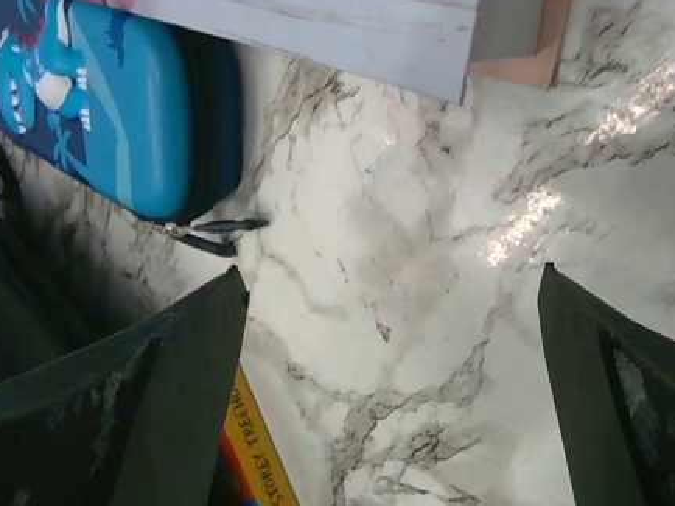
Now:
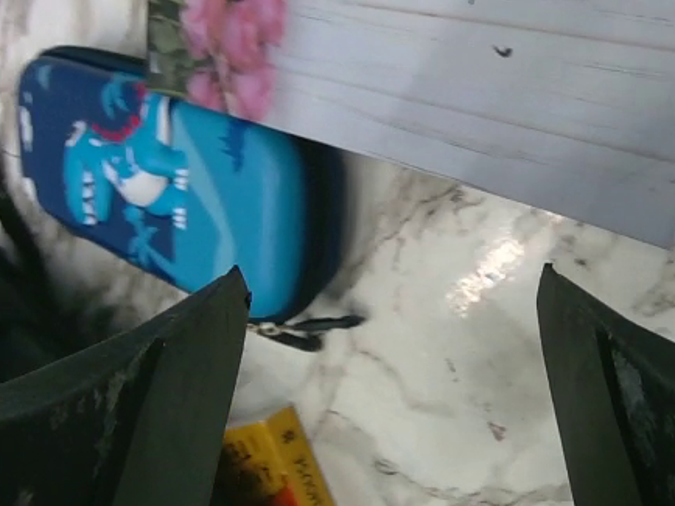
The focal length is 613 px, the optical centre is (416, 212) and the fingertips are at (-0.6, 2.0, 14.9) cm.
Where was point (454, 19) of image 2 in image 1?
out of view
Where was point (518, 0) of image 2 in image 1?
out of view
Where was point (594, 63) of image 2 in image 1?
out of view
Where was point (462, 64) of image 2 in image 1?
out of view
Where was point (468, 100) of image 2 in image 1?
out of view
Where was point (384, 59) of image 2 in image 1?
out of view
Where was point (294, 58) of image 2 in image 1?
out of view
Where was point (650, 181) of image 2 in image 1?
[441, 31]
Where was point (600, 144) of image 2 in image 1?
out of view
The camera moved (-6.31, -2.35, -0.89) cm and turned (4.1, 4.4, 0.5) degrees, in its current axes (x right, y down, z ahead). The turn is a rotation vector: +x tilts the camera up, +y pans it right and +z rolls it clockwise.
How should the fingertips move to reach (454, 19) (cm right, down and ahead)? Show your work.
In image 1: out of view, so can't triangulate
Estimated depth ≈ 17.2 cm
Right of the camera = (x − centre x) × depth / focal length = (454 − 416) × 17.2 / 613 = 1.1 cm
Down from the camera = (y − centre y) × depth / focal length = (19 − 212) × 17.2 / 613 = -5.4 cm
From the fingertips = (right, down, depth) − fingertips = (1.1, -5.4, 17.2) − (-0.6, 2.0, 14.9) = (1.7, -7.4, 2.3) cm
If I closed now, would that point be between the fingertips? no
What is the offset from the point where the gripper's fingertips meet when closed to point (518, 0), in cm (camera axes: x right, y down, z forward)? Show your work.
In image 1: out of view, so can't triangulate
Estimated depth ≈ 16.1 cm
Right of the camera = (x − centre x) × depth / focal length = (518 − 416) × 16.1 / 613 = 2.7 cm
Down from the camera = (y − centre y) × depth / focal length = (0 − 212) × 16.1 / 613 = -5.6 cm
From the fingertips = (right, down, depth) − fingertips = (2.7, -5.6, 16.1) − (-0.6, 2.0, 14.9) = (3.3, -7.6, 1.2) cm
If I closed now, would that point be between the fingertips? no
